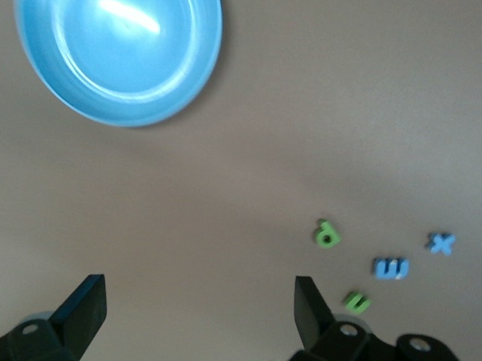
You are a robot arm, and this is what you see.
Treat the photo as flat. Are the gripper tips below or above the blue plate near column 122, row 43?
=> below
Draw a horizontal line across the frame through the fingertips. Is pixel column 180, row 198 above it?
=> yes
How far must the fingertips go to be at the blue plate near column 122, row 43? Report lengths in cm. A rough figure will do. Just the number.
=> 27
